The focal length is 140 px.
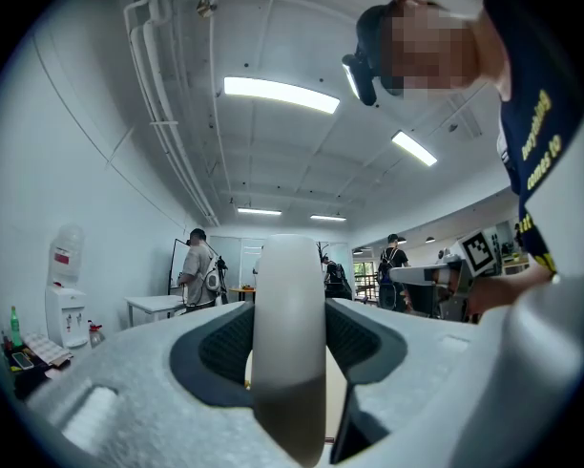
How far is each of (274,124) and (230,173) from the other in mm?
1841

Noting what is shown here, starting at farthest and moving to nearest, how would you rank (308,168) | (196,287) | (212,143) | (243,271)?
(243,271) → (308,168) → (212,143) → (196,287)

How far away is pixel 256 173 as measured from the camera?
11.970 feet

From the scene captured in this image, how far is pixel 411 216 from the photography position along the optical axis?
134.60 inches

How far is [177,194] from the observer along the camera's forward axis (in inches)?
98.98

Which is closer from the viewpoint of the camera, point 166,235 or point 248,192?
point 166,235

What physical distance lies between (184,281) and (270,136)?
2.874 meters

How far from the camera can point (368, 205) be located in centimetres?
506.6

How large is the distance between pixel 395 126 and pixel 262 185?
3.679 metres

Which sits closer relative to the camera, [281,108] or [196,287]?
[196,287]

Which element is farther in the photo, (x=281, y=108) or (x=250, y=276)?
(x=250, y=276)

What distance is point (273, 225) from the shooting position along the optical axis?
513.3cm

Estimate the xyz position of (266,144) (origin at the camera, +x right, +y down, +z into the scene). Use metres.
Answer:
(-0.541, -1.928, 2.789)

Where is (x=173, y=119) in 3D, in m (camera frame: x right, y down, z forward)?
(-1.369, -1.318, 1.100)

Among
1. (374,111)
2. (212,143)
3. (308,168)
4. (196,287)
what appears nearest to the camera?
(196,287)

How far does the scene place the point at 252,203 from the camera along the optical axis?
485.5 centimetres

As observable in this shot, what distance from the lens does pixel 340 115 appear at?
2.079m

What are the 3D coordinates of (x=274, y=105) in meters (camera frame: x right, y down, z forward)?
(-0.291, -2.165, 1.936)

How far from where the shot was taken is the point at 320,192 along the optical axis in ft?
15.270

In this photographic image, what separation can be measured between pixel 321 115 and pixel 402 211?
11.591 ft

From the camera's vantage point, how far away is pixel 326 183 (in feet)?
13.720

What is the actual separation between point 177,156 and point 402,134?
10.474 feet

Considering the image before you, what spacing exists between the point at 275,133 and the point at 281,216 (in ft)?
10.202
